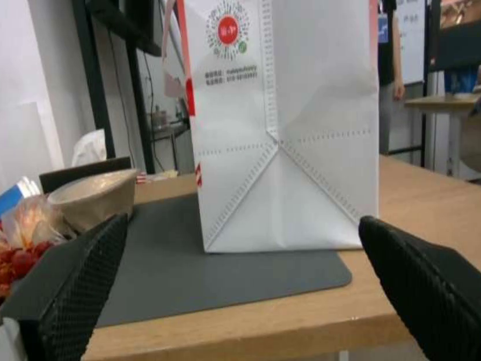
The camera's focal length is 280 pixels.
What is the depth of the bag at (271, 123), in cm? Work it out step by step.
Physical span ≈ 18.9 cm
Opposite edges: (190, 127), (378, 119)
Span in the image = √((378 - 190)² + (127 - 119)²) = 188 px
Distance = focal length · physical span / span in the image = 280 · 18.9 / 188 = 28.1 cm
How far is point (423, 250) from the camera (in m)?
0.089
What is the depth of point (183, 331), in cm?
22.4
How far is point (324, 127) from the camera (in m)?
0.278
